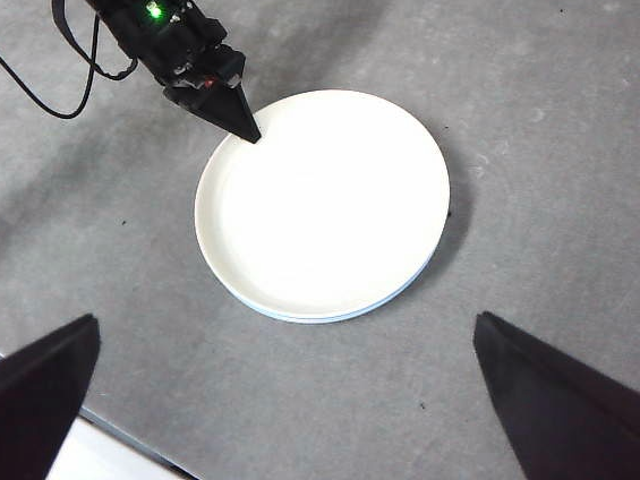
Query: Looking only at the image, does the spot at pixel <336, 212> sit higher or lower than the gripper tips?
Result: The spot at pixel <336, 212> is higher in the image.
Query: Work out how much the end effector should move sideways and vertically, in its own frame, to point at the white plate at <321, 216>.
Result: To line the gripper up with the white plate at <321, 216> in its own frame, it should move 29 millimeters to the right and 92 millimeters down.
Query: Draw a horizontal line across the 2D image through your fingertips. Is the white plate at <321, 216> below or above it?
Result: In the 2D image, the white plate at <321, 216> is above the fingertips.
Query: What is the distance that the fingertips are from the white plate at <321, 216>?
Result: The gap from the gripper tips to the white plate at <321, 216> is around 311 millimeters.
